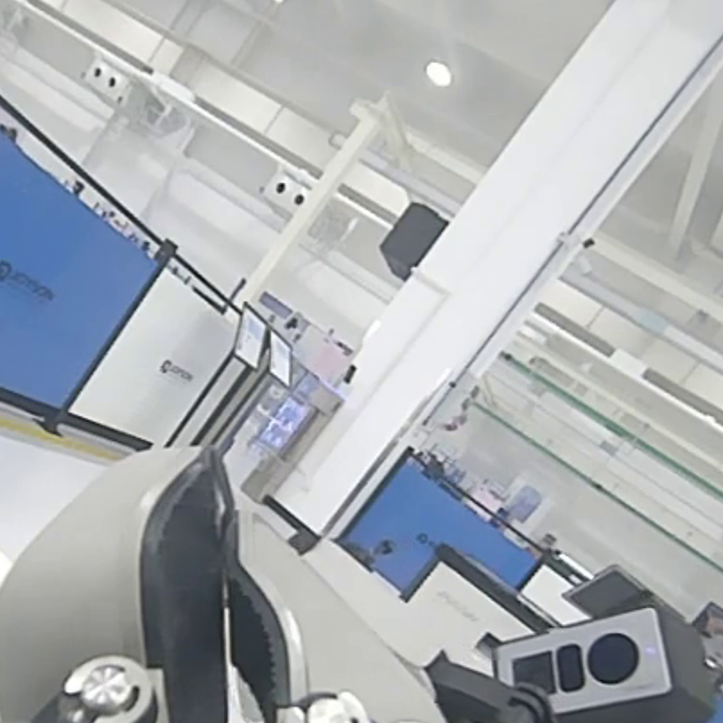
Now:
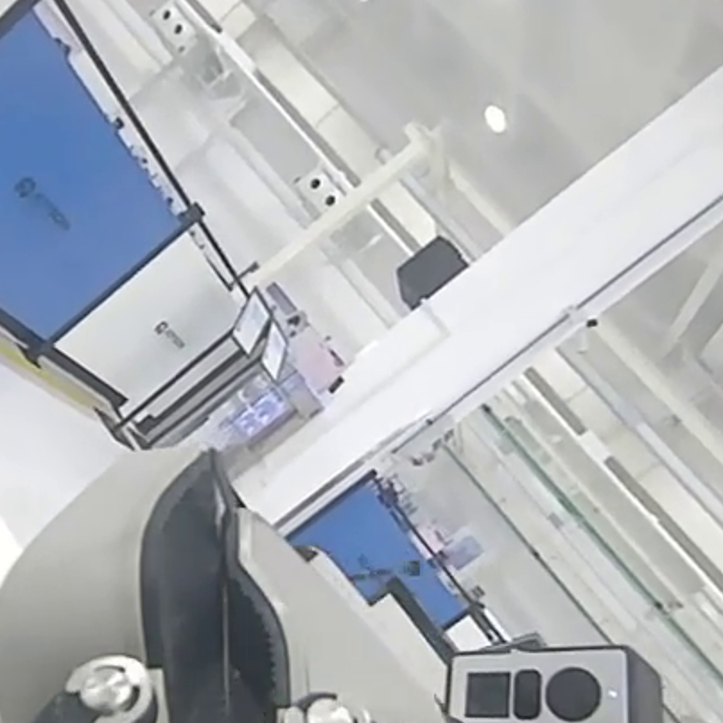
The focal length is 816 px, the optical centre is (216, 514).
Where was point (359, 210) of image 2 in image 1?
[329, 200]
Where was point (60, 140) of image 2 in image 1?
[28, 218]
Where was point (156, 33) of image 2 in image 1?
[93, 92]
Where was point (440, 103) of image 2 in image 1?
[380, 75]
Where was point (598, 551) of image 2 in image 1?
[666, 466]
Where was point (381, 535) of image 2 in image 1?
[435, 508]
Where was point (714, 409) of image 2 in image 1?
out of view
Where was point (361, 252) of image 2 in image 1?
[342, 239]
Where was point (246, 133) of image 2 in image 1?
[201, 160]
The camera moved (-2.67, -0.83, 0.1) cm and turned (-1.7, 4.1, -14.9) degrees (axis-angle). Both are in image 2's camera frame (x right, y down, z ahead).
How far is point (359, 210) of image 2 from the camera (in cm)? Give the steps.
In image 1: (329, 200)
Lens distortion: small
Corrected for the turn = (329, 200) rotated by (1.7, -4.1, 14.9) degrees = (351, 208)
Shift in x = 351 - 359 = -8 px, too small to triangulate
Estimated depth ≈ 479.9 cm
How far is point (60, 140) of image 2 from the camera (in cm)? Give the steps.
In image 1: (28, 218)
Lens distortion: small
Corrected for the turn = (28, 218) rotated by (1.7, -4.1, 14.9) degrees = (52, 138)
Shift in x = 52 - 60 = -8 px, too small to triangulate
Estimated depth ≈ 282.6 cm
